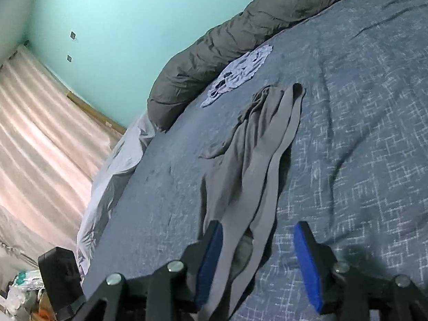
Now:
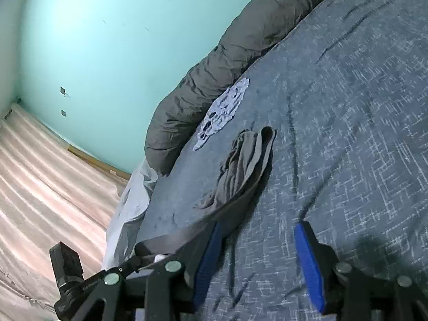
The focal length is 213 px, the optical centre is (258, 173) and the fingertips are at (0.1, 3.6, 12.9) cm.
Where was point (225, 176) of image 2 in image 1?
[245, 124]
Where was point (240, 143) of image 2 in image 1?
[264, 96]
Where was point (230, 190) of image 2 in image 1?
[251, 138]
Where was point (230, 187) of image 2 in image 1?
[251, 135]
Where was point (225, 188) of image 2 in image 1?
[243, 135]
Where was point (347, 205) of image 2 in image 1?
[389, 159]
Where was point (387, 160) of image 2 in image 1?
out of view
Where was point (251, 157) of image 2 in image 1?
[276, 109]
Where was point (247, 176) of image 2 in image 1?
[271, 126]
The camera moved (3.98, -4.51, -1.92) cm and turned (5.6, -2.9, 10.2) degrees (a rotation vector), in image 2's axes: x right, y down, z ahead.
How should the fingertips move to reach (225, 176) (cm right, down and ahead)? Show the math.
Same point in image 1: (245, 124)
Lens distortion: small
Without the rotation = (245, 124) rotated by (-5.6, 2.9, -10.2) degrees = (249, 148)
Shift in y = 148 - 176 = -28 px
Pixels from centre = 148 - 173 = -25 px
Depth = (focal length * move down - pixels from centre * move ahead) / shift = (213 * (-4.51) - (-25) * (-1.92)) / (-28) = (-960.63 - 48) / (-28) = -1008.63 / (-28) = 36.0 cm
Right of the camera = (x - centre x) * depth / focal length = (225 - 258) * 36.0 / 213 = -5.6 cm
Down from the camera = (y - centre y) * depth / focal length = (176 - 173) * 36.0 / 213 = 0.5 cm
Offset = (right, down, depth) - fingertips = (-5.6, 0.5, 36.0) - (0.1, 3.6, 12.9) = (-5.7, -3.1, 23.1) cm
Would closing now pinch that exact spot? no
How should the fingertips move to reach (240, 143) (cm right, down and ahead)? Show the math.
Same point in image 1: (264, 96)
Lens distortion: too large to triangulate
Estimated depth ~ 37.7 cm
Right of the camera ~ -3.3 cm
Down from the camera ~ -5.2 cm
Offset = (right, down, depth) - fingertips = (-3.3, -5.2, 37.7) - (0.1, 3.6, 12.9) = (-3.4, -8.8, 24.8) cm
Would closing now pinch that exact spot? no
